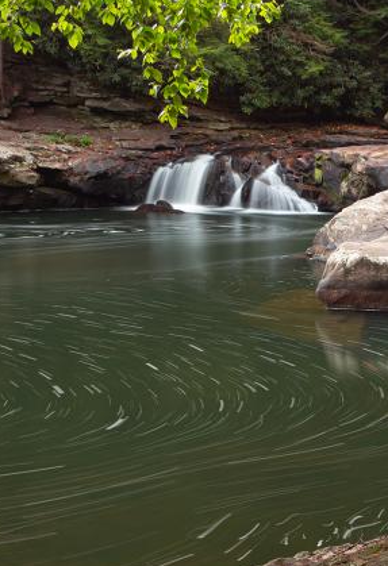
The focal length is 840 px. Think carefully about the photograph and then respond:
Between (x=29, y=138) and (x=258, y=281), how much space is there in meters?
13.6

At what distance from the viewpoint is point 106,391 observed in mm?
7179

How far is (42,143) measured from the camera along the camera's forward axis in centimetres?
2362

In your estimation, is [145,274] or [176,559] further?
[145,274]

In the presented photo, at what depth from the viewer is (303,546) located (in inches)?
174

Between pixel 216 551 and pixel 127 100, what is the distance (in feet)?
79.5

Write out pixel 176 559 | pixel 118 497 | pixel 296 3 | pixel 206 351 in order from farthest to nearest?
pixel 296 3
pixel 206 351
pixel 118 497
pixel 176 559

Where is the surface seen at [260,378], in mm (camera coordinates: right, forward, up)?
(589, 7512, -846)

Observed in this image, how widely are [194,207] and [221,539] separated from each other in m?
18.6

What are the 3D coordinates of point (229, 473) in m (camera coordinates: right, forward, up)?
(0.22, 5.41, -1.20)

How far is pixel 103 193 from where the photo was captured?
76.1 ft

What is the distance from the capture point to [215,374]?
7.70 meters

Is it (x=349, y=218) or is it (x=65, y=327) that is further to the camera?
(x=349, y=218)

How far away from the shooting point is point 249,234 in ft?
59.6

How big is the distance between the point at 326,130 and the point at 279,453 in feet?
76.6

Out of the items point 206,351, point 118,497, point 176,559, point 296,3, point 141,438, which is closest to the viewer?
point 176,559

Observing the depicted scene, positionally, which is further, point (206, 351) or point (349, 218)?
point (349, 218)

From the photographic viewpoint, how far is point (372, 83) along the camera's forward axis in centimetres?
2891

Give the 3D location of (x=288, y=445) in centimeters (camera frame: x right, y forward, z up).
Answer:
(66, 590, -112)

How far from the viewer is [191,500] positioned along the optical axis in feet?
16.5

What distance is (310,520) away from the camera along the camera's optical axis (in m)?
4.72

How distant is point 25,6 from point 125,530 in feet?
11.0

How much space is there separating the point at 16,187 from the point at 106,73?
6.84m
